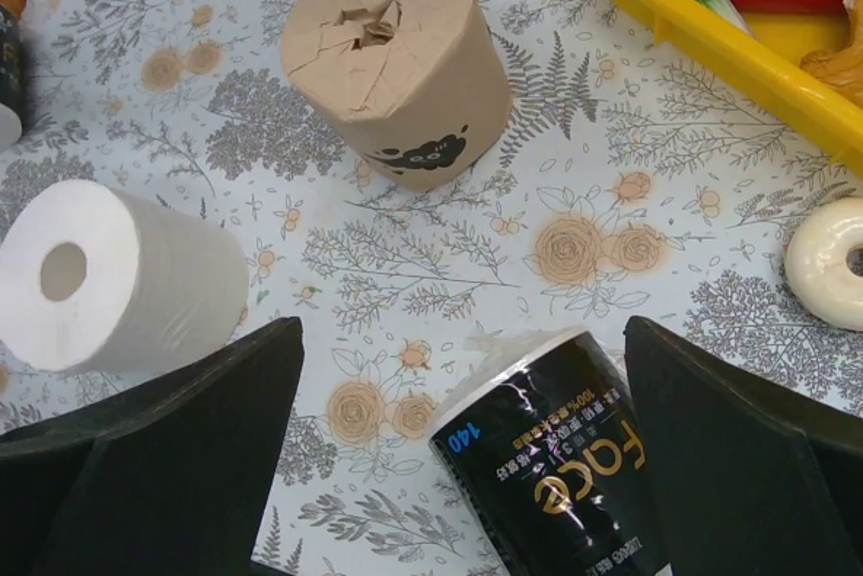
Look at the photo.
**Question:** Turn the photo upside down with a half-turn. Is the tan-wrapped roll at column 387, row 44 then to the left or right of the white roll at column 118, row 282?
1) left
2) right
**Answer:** 1

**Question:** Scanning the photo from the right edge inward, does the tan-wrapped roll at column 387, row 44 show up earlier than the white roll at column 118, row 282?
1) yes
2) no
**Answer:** 1

